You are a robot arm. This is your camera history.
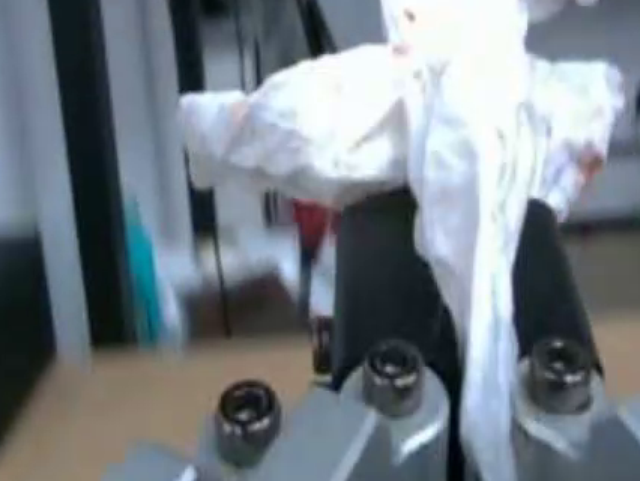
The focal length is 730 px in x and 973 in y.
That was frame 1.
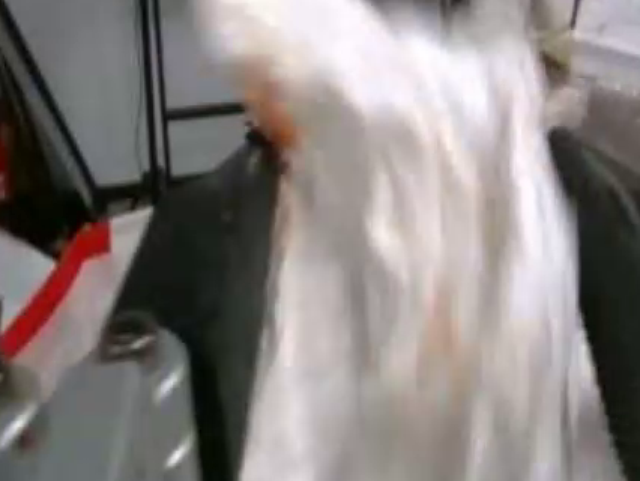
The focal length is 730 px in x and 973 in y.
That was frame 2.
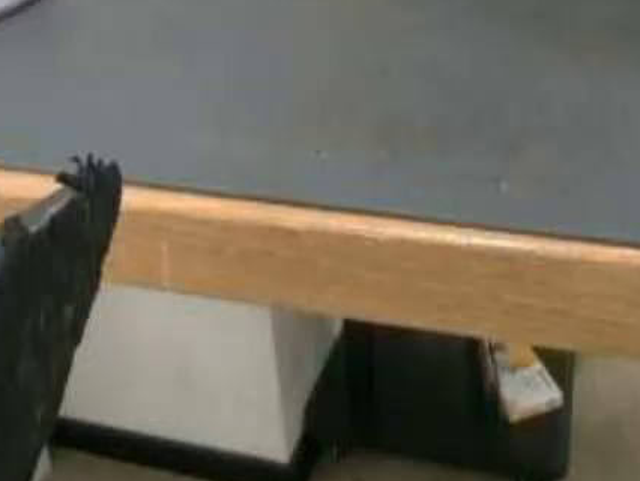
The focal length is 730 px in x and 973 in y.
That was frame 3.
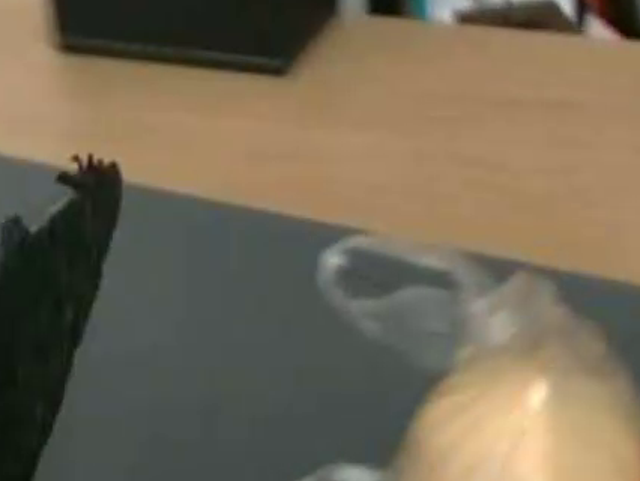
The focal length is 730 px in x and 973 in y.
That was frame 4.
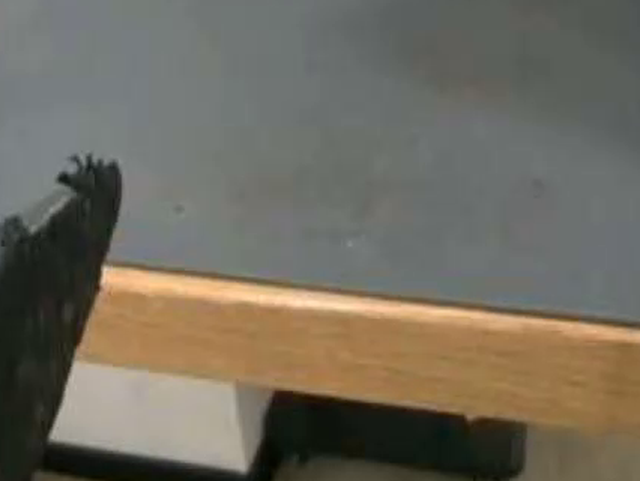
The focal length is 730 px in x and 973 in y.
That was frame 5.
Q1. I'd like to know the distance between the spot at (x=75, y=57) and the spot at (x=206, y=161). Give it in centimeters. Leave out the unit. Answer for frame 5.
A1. 15.6

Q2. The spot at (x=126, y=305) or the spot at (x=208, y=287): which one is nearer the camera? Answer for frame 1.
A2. spot at (x=126, y=305)

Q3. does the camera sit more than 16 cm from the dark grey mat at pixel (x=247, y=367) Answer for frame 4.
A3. Yes

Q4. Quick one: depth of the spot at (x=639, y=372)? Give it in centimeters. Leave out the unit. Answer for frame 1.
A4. 57.8

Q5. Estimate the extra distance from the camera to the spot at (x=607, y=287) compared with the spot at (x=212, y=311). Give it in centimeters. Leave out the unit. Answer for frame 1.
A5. 152.7

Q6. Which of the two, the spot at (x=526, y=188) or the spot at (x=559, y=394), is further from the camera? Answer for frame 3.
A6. spot at (x=559, y=394)

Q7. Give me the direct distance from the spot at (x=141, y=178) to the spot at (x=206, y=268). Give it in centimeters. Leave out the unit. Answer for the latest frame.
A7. 6.1

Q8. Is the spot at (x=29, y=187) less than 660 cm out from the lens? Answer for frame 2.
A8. Yes

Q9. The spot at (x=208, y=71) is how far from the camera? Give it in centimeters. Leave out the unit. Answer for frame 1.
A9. 180.2

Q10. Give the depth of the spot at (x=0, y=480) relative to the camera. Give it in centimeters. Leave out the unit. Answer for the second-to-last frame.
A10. 9.0

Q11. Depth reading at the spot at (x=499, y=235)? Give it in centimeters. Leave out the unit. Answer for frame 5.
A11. 23.2

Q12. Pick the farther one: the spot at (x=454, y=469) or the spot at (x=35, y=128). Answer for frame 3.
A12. spot at (x=454, y=469)

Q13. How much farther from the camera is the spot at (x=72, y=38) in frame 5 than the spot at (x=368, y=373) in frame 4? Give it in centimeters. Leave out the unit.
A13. 13.2

